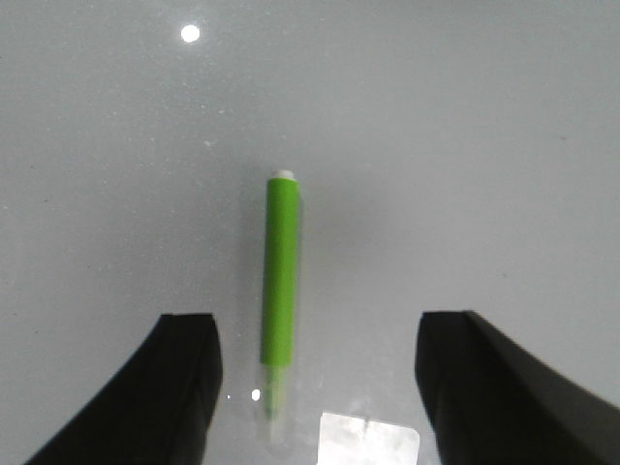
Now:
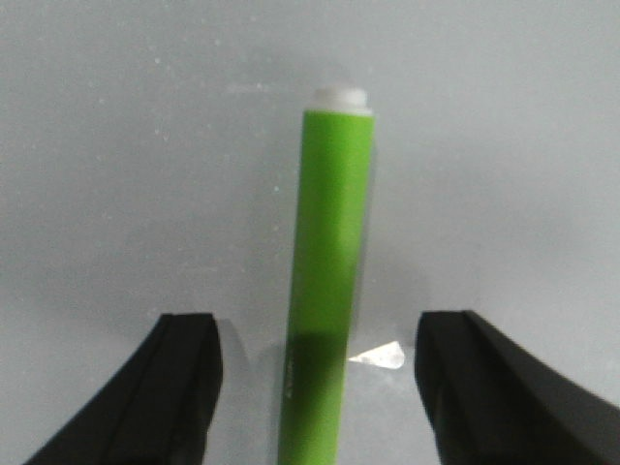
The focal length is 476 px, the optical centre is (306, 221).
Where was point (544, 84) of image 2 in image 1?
[376, 175]
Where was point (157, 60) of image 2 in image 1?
[212, 169]
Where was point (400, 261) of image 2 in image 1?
[321, 254]
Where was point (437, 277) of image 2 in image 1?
[339, 261]
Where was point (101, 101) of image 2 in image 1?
[186, 186]
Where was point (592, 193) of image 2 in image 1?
[404, 220]
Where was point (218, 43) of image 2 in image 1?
[238, 162]
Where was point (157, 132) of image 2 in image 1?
[210, 198]
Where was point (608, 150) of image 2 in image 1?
[408, 201]
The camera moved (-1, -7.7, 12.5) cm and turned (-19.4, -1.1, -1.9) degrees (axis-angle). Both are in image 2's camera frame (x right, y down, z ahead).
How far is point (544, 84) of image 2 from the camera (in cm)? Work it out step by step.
Same point in image 1: (376, 175)
Lens distortion: small
With the camera's turn undone = (376, 175) rotated by (19.4, 1.1, 1.9) degrees = (397, 2)
Shift in x = 397 − 544 = -147 px
Pixels from centre = 397 − 306 = 91 px
Depth = (focal length × move right − pixels from centre × move ahead) ÷ shift = (476 × (-1) − 91 × 12.5) ÷ (-147) = (-476 − 1137.5) ÷ (-147) = -1613.5 ÷ (-147) = 11.0 cm
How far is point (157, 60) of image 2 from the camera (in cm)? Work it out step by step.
Same point in image 1: (212, 169)
Lens distortion: small
With the camera's turn undone = (212, 169) rotated by (19.4, 1.1, 1.9) degrees = (217, -10)
Shift in y = -10 − 60 = -70 px
Pixels from centre = -10 − 221 = -231 px
Depth = (focal length × move down − pixels from centre × move ahead) ÷ shift = (476 × (-7.7) − (-231) × 12.5) ÷ (-70) = (-3665.2 − (-2887.5)) ÷ (-70) = -777.7 ÷ (-70) = 11.1 cm
